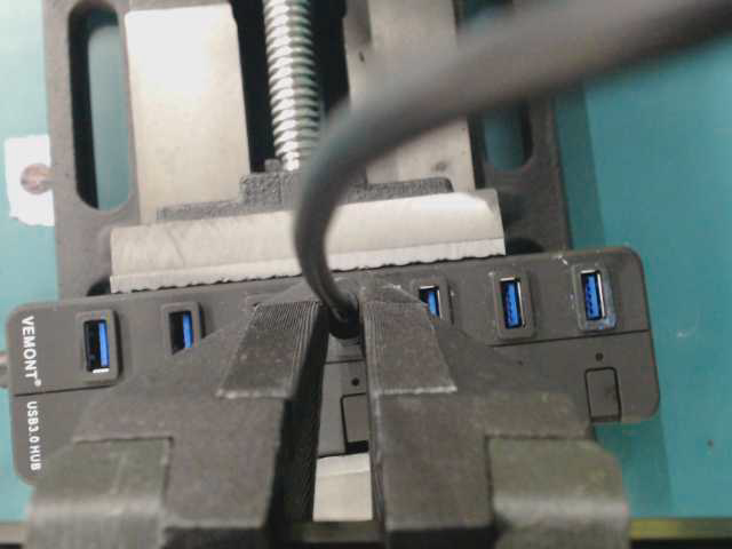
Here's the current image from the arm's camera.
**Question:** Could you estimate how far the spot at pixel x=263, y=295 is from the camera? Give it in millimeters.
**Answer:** 184 mm, roughly.

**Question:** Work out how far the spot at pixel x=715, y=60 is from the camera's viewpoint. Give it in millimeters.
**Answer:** Estimated at 251 mm.

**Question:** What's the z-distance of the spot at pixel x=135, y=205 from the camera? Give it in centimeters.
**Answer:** Estimated at 23.2 cm.

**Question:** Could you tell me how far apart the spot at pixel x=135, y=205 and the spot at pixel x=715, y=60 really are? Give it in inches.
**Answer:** Estimated: 8.0 in.

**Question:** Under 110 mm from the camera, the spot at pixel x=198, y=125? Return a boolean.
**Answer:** false

